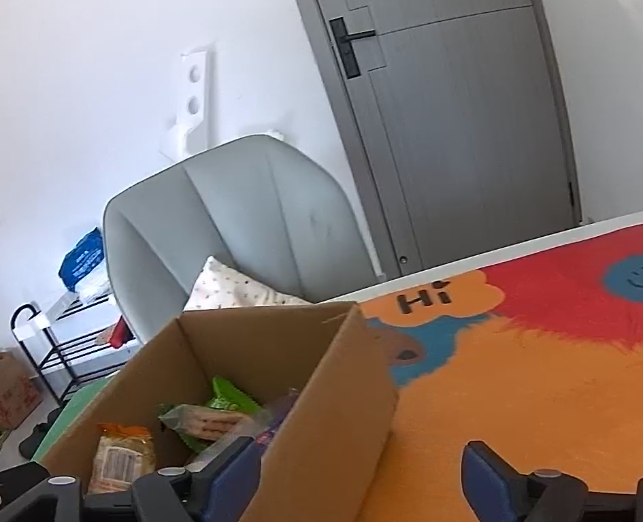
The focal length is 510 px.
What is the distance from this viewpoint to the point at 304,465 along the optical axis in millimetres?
220

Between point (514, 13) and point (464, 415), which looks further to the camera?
point (514, 13)

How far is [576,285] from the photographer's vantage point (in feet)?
1.383

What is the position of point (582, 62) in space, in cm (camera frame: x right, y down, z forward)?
(86.4, -70.7, 147.7)

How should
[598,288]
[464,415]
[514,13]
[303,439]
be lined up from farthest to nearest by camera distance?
1. [514,13]
2. [598,288]
3. [464,415]
4. [303,439]

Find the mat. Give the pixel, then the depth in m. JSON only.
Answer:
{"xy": [582, 416], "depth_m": 0.284}

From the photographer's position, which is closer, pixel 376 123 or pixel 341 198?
pixel 341 198

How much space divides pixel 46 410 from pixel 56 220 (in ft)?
3.071

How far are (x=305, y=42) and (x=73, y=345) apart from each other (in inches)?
67.05

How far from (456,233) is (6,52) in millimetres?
2070

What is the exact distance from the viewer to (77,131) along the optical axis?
1.874 m

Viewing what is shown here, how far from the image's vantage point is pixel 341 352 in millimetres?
269

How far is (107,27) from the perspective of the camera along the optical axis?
1.716 meters

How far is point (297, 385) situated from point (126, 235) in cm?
61.6

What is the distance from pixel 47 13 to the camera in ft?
5.529

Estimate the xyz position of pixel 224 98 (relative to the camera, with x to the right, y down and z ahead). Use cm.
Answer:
(-36.4, -61.4, 182.0)

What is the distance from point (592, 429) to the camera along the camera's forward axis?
10.61 inches

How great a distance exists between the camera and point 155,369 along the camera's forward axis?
0.346 m
